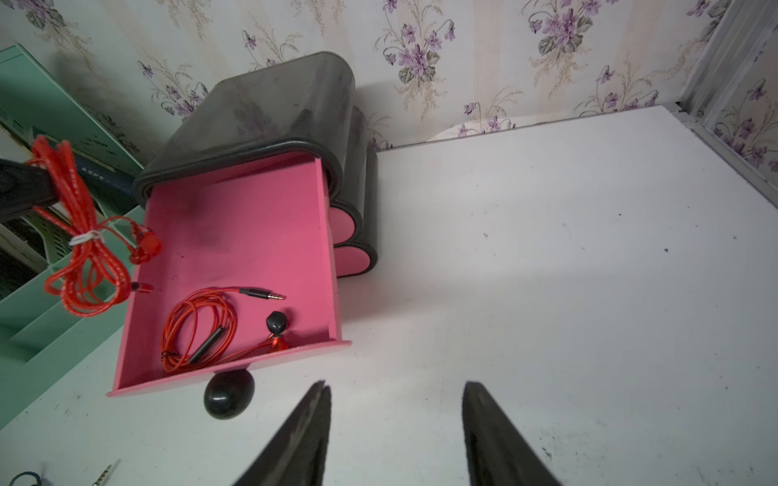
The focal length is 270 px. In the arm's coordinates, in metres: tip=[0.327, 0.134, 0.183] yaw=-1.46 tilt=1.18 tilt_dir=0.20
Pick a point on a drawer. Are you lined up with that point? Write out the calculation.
Drawer: at (253, 218)
Spot straight below the gripper: (438, 452)
Gap right in the picture ≈ -0.147 m
Gap up in the picture ≈ 0.161 m
Picture right, in the arm's axes = (cos(yaw), sin(yaw)) = (cos(-1.46), sin(-1.46)) = (0.111, -0.994)
Picture up, in the arm's axes = (-sin(yaw), cos(yaw)) = (0.994, 0.111)
Move = gap right × picture right + gap up × picture up = -0.147 × (0.111, -0.994) + 0.161 × (0.994, 0.111) = (0.144, 0.164) m
Goal = tip + move = (0.327, 0.134) + (0.144, 0.164) = (0.471, 0.298) m
Distance to move = √(0.144² + 0.164²) = 0.218 m
Lined up (within 0.02 m)? 0.218 ≥ 0.02, so no
